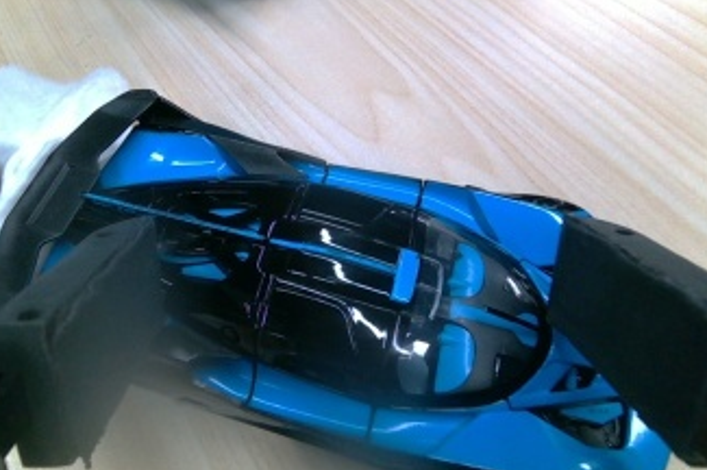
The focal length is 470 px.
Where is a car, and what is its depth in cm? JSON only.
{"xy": [355, 281], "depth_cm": 9.3}
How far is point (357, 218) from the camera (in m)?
0.103
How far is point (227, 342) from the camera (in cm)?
9.5
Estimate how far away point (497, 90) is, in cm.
16.4
